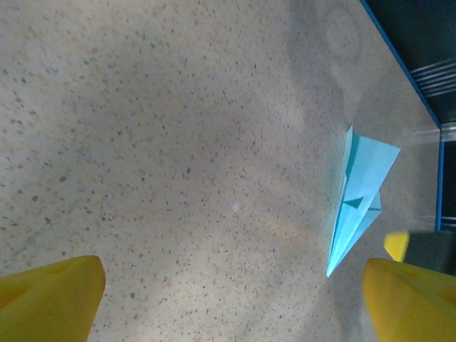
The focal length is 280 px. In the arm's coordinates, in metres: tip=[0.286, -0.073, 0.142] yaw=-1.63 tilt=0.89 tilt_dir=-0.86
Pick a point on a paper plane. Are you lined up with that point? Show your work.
Paper plane: at (360, 196)
Where the gripper would land if it went straight down: (106, 233)
Gap right in the image ≈ 0.325 m
Gap up in the image ≈ 0.029 m
Image right, in the arm's axes = (cos(yaw), sin(yaw)) = (cos(-1.63), sin(-1.63)) = (-0.059, -0.998)
Image up, in the arm's axes = (-sin(yaw), cos(yaw)) = (0.998, -0.059)
Move = gap right × image right + gap up × image up = 0.325 × (-0.059, -0.998) + 0.029 × (0.998, -0.059) = (0.010, -0.326) m
Target = tip + move = (0.286, -0.073) + (0.010, -0.326) = (0.296, -0.399) m
Distance to move = √(0.010² + (-0.326)²) = 0.326 m
Lined up (within 0.02 m)? 0.326 ≥ 0.02, so no
